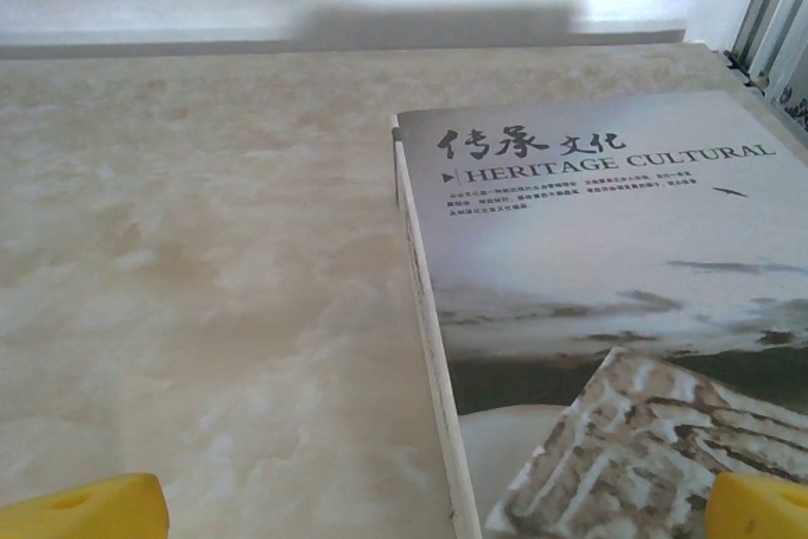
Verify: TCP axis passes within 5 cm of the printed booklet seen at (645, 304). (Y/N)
N

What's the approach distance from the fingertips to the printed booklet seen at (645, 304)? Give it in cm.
approx. 9.1 cm

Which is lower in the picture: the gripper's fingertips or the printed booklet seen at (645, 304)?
the gripper's fingertips

